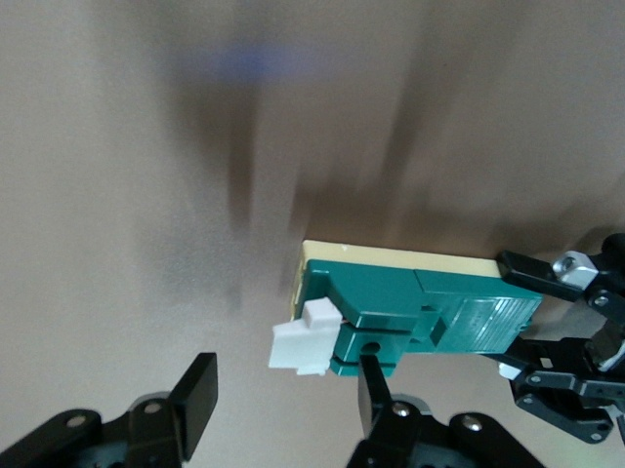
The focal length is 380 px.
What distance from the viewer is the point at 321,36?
13.6cm

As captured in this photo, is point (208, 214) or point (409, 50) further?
point (208, 214)

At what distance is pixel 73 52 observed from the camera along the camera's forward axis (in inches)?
5.14

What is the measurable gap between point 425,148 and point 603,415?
19.8cm

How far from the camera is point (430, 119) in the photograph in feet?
0.516

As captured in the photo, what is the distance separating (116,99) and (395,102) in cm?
10.8

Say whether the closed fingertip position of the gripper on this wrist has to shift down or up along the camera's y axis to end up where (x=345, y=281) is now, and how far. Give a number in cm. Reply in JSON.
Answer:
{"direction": "up", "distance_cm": 4.0}

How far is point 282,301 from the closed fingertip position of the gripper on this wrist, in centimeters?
4.7

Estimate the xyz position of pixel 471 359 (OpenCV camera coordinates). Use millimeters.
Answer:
(105, 83, 252)

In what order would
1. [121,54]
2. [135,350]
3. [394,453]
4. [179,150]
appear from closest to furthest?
[394,453] → [121,54] → [179,150] → [135,350]

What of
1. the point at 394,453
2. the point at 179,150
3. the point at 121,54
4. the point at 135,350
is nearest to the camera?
the point at 394,453

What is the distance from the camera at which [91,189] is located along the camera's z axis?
158 mm

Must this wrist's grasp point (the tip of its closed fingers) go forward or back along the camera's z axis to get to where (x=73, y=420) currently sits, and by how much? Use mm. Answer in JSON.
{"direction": "back", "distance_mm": 60}

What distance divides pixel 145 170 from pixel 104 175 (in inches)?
0.69

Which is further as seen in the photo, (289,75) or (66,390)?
(66,390)

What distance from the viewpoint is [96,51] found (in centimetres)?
13.1

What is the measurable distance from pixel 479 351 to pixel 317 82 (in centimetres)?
15.9

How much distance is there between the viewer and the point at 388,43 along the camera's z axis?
14.0 cm

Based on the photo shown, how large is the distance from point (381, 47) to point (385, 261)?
0.306 feet

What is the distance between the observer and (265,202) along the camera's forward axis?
0.558 ft

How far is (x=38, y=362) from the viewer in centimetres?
20.9

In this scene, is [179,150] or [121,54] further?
[179,150]

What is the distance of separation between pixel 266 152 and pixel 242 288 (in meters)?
0.075

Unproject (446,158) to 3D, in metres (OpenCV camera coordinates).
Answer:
(0.059, -0.035, 0.168)

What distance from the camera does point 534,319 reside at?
23.6 cm

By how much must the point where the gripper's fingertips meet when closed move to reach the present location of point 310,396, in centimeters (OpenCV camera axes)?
(0.7, 4.9, 9.0)

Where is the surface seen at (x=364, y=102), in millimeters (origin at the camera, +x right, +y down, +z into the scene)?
(20, -53, 151)
